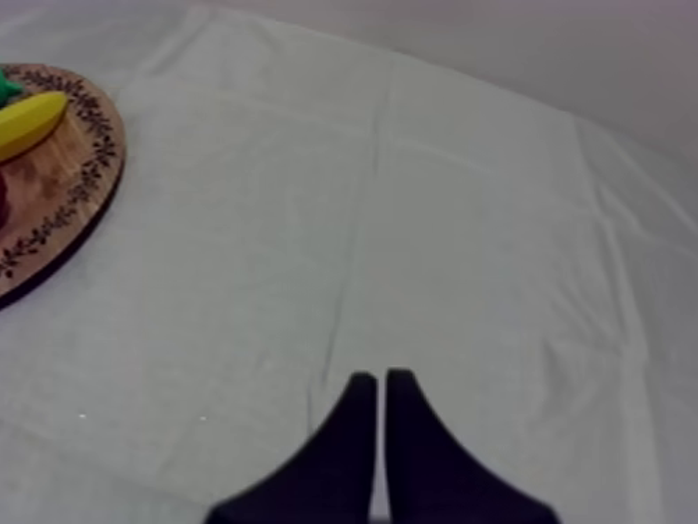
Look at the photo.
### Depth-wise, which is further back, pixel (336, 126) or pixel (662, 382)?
pixel (336, 126)

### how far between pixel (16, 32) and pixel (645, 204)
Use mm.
~725 millimetres

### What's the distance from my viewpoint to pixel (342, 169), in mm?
~429 millimetres

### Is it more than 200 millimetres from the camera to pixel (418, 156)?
yes

